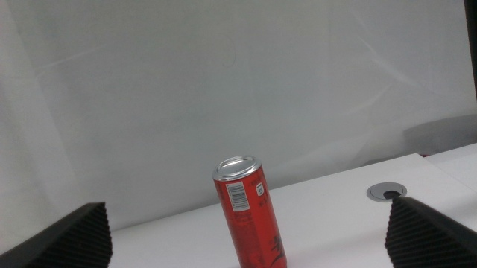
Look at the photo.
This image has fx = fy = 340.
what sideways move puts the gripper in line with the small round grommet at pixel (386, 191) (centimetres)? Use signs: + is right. 21.1
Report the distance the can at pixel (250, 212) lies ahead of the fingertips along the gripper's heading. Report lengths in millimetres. 197
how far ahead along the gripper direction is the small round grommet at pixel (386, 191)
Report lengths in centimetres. 34.1
